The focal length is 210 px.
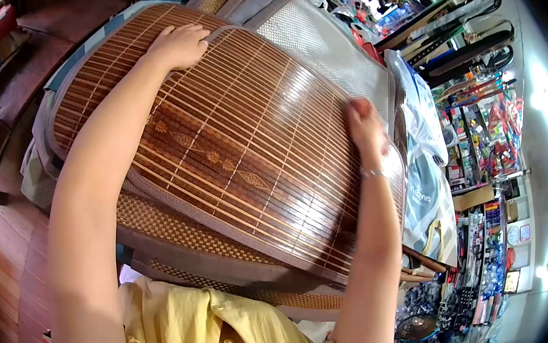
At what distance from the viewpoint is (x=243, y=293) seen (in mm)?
328

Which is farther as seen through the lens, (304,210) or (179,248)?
(304,210)

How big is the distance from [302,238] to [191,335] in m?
0.21

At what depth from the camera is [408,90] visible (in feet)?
2.14

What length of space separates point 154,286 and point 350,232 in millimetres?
352

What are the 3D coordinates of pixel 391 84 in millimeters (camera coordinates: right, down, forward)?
(446, -323, 657)

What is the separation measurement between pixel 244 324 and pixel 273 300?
0.14 meters

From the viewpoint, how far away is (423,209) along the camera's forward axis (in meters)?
0.60

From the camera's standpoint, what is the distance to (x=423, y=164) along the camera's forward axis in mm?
662

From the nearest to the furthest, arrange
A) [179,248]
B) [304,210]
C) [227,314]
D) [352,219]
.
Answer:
[227,314]
[179,248]
[304,210]
[352,219]

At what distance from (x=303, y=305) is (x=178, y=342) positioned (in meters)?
0.29

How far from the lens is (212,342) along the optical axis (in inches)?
7.03

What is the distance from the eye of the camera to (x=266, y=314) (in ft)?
0.81

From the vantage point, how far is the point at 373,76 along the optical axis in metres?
0.63

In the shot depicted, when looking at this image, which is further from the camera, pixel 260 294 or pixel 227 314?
pixel 260 294

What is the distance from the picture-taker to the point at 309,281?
0.34m

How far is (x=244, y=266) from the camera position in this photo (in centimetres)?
29.7

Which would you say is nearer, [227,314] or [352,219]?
[227,314]

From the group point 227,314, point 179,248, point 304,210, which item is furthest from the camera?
point 304,210

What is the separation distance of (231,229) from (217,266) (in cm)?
7.9

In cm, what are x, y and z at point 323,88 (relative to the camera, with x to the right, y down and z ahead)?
(11.6, -18.9, 45.4)

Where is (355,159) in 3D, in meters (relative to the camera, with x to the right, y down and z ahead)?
(0.170, -0.026, 0.419)

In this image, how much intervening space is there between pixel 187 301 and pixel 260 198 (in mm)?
173
